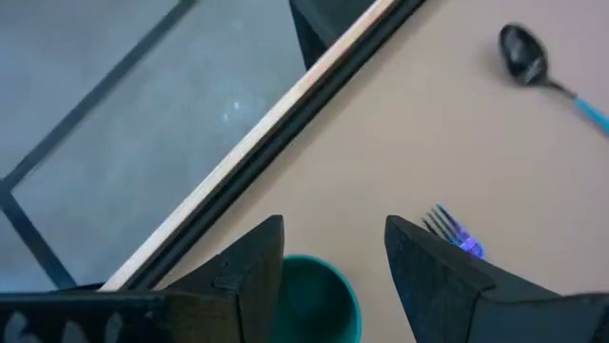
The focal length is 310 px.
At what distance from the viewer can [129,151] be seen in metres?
1.351

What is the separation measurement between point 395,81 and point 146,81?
4.681 feet

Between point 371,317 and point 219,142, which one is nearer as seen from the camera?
point 371,317

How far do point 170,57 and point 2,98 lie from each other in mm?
920

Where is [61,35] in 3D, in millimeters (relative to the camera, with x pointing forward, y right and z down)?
(1578, -1274, -718)

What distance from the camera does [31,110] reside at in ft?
4.908

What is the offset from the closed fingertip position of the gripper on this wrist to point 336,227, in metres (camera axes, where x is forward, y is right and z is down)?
(0.194, 0.018, 0.033)

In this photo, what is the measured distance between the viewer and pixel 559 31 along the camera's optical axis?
0.310 meters

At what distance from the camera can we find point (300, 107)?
12.75 inches

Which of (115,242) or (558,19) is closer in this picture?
(558,19)

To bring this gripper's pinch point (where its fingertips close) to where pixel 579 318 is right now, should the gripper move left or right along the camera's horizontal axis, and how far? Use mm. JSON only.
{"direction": "right", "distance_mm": 24}

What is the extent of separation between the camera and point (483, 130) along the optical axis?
0.990 ft

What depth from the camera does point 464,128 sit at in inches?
12.00

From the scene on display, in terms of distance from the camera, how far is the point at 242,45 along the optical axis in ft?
4.544

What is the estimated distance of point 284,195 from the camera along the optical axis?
0.318 metres

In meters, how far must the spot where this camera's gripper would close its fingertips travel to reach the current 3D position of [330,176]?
0.207

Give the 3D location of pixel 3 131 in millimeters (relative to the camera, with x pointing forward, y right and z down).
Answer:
(1495, -1489, -213)

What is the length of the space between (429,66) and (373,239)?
19.0cm

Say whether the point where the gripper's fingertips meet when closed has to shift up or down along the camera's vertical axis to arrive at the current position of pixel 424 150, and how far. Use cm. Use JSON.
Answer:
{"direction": "up", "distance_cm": 4.3}

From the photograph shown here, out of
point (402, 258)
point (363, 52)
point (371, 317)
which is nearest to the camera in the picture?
point (402, 258)

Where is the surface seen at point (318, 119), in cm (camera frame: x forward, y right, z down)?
(33.0, 1.2, -5.9)

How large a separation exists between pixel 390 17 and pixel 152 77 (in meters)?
1.390

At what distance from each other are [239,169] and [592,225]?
0.331 metres

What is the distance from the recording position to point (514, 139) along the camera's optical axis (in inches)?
11.63

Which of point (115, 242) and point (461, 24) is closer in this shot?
point (461, 24)

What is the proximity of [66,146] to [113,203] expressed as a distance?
0.399 m

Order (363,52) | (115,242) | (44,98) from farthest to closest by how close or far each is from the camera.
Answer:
(44,98) > (115,242) > (363,52)
